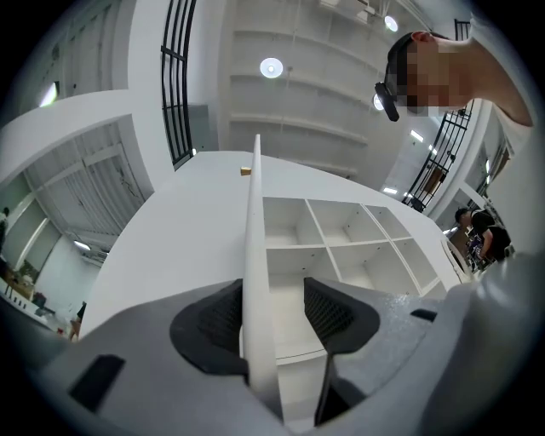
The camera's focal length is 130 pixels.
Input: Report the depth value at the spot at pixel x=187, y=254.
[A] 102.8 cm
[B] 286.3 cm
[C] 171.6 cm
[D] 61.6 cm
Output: [D] 61.6 cm
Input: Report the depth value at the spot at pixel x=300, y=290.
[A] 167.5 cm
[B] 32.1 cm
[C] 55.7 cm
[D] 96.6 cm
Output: [C] 55.7 cm
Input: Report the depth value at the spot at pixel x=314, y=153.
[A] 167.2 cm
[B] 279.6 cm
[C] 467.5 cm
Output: [C] 467.5 cm
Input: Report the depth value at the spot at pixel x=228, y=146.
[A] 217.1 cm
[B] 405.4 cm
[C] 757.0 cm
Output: [B] 405.4 cm
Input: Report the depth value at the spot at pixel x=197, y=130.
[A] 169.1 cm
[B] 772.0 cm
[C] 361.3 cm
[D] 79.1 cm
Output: [C] 361.3 cm
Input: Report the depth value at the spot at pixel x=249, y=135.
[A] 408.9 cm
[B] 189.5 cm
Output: [A] 408.9 cm
